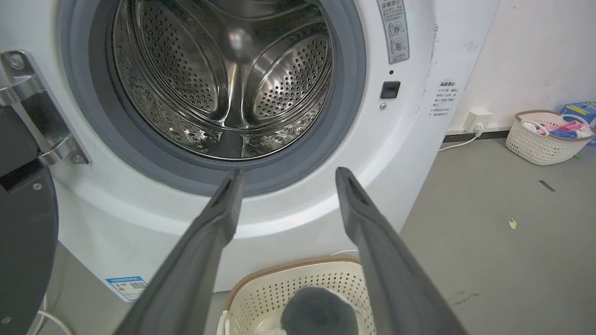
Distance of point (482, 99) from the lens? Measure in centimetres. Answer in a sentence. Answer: Looking through the camera, point (482, 99) is about 93.6 centimetres away.
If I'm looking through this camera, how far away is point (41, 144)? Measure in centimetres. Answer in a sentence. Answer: Point (41, 144) has a depth from the camera of 25.5 centimetres.
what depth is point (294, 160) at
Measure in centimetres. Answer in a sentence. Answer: The depth of point (294, 160) is 36.6 centimetres.
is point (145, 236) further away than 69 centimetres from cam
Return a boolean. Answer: false
